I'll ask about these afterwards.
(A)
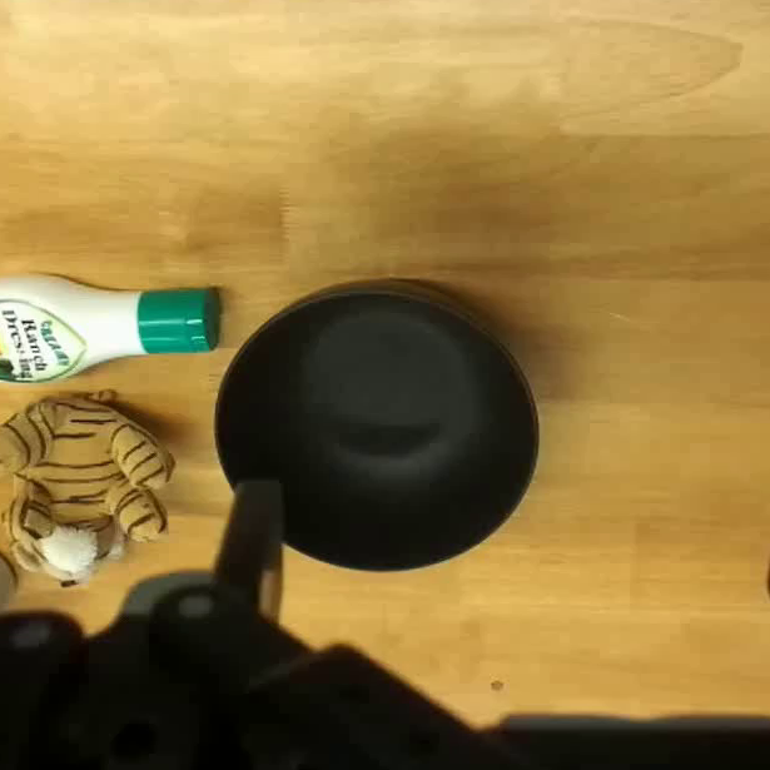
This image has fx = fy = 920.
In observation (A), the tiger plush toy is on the left.
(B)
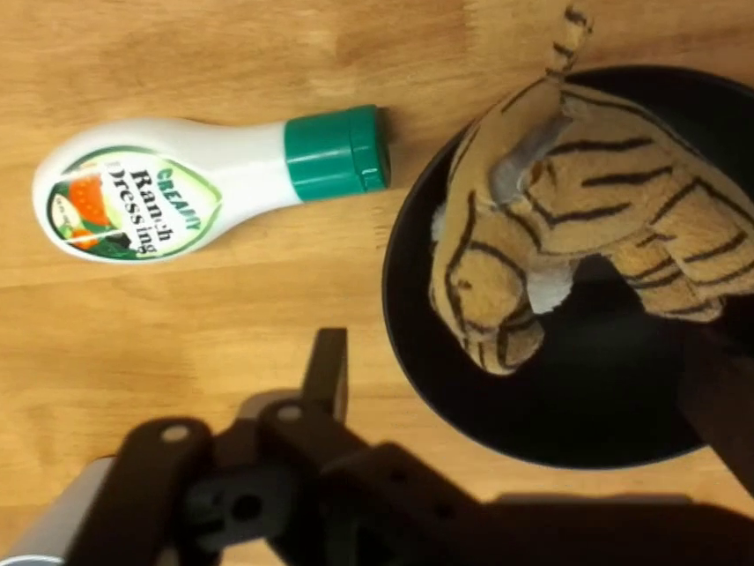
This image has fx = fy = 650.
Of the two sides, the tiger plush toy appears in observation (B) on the right.
